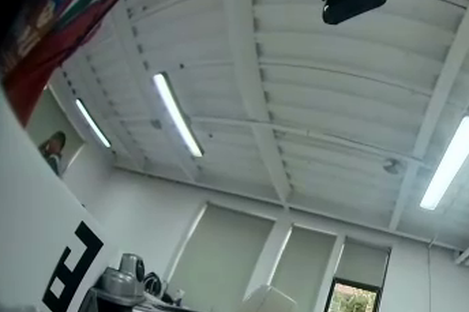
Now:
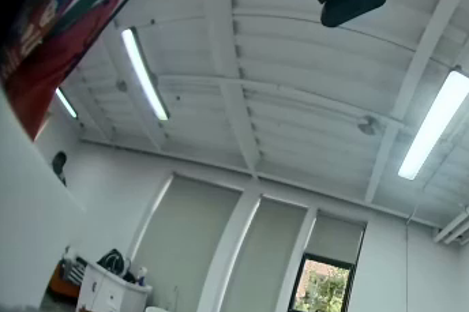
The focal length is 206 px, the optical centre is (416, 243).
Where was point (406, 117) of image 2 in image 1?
[426, 156]
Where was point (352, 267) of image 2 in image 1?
[379, 290]
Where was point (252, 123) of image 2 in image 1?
[283, 160]
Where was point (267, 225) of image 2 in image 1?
[299, 252]
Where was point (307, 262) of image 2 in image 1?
[336, 285]
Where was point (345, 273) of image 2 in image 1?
[371, 295]
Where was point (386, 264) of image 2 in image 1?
[411, 287]
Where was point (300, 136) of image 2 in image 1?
[328, 172]
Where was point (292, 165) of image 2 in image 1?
[321, 197]
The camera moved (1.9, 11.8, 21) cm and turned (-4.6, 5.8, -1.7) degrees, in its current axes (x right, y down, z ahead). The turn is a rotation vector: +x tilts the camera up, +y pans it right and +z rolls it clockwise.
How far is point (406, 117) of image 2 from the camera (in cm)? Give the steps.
In image 1: (426, 156)
Lens distortion: too large to triangulate
Depth by eye ≈ 203.5 cm
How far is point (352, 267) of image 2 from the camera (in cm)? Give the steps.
In image 1: (379, 290)
Lens distortion: small
Corrected for the turn = (379, 290) rotated by (4.6, -5.8, 1.7) degrees = (357, 272)
Disparity in x = 357 − 352 = 5 px, too small to triangulate
Depth by eye ≈ 328.1 cm
